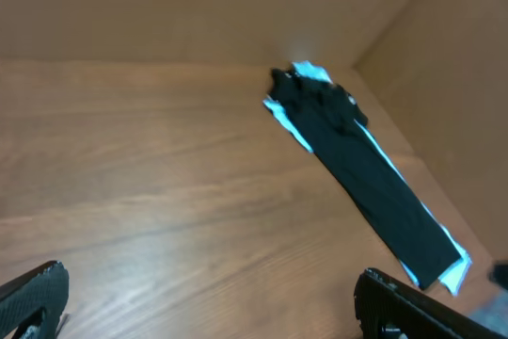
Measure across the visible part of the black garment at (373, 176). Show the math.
Real span ≈ 64.1 cm
Endpoints: (291, 71), (445, 269)
Span in the image = √((445 − 291)² + (269 − 71)²) = 251 px
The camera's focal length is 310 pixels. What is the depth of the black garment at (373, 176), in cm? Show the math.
Distance = focal length × real span / span in the image = 310 × 64.1 / 251 = 79.2 cm
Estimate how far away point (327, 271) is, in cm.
63.5
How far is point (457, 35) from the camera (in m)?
0.83
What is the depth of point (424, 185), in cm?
90.6
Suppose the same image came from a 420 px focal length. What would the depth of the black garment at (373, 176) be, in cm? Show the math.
Distance = focal length × real span / span in the image = 420 × 64.1 / 251 = 107.3 cm
